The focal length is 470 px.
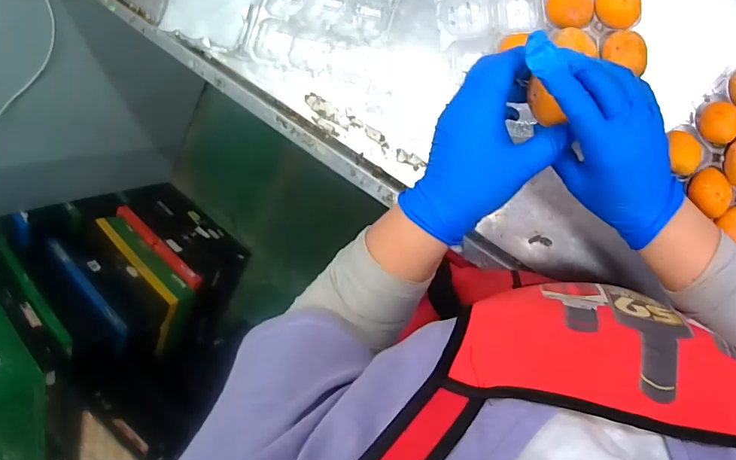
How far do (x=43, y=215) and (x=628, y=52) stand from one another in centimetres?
140.7

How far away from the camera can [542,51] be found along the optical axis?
10.58 inches

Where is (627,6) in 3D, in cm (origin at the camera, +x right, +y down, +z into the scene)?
(24.9, -21.3, 35.8)

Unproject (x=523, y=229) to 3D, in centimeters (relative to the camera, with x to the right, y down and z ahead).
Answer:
(16.8, 0.1, 48.4)

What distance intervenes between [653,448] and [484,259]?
0.31 meters

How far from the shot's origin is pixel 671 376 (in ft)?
0.68

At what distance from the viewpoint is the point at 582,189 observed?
30.8cm

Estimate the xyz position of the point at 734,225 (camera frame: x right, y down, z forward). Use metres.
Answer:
(0.367, 0.005, 0.361)

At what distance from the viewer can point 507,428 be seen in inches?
7.94

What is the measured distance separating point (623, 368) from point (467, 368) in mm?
86

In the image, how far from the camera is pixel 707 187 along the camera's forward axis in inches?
14.56

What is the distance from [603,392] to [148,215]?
1.44 metres

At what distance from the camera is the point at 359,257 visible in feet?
1.15

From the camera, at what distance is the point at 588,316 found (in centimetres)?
26.4

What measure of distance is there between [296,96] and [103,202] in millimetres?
1096

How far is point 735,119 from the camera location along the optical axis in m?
0.35

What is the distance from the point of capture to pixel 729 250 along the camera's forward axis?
275mm
